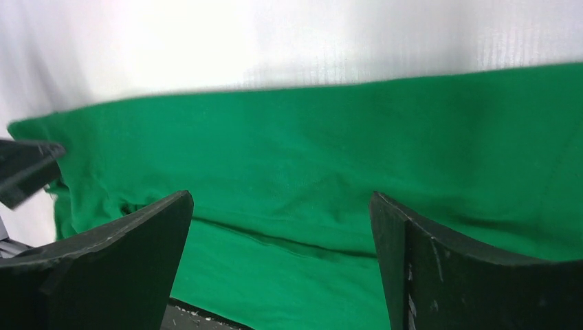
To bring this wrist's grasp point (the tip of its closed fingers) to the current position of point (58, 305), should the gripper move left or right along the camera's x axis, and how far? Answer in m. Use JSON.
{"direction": "left", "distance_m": 0.046}

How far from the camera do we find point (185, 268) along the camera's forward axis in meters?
0.336

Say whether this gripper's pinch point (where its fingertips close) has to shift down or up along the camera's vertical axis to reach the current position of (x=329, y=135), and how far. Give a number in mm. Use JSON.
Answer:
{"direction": "up", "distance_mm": 38}

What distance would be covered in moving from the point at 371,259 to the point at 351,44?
153mm

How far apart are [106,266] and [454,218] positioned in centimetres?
18.6

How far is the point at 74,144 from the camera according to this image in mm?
350

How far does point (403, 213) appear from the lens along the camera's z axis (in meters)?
0.108

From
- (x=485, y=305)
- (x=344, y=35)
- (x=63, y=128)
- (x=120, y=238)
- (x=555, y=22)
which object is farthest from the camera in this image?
(x=63, y=128)

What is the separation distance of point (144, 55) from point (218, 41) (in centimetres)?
9.0

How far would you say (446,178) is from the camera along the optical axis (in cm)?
18.1

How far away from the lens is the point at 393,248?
11.1cm

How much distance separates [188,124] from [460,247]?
240 mm

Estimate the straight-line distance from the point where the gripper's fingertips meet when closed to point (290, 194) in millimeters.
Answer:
90

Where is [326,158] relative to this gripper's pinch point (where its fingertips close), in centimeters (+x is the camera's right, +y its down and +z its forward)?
(3.4, -2.2, 6.5)

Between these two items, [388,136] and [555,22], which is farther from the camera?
[388,136]

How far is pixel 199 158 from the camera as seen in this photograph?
0.271 m

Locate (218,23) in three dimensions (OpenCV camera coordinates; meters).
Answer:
(-0.054, -0.107, 0.226)

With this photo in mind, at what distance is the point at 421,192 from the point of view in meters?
0.190

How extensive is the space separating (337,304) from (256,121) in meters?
0.169

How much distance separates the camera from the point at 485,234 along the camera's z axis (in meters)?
0.178

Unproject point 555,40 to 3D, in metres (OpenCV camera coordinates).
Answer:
(0.130, -0.060, 0.142)

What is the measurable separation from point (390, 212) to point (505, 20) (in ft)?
0.395

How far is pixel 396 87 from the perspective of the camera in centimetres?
18.0

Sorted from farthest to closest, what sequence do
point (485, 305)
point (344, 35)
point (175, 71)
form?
point (175, 71), point (344, 35), point (485, 305)

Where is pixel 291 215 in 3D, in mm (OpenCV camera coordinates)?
(2, 43, 244)

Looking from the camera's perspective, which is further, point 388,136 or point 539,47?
point 388,136

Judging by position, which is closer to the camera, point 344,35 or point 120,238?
point 120,238
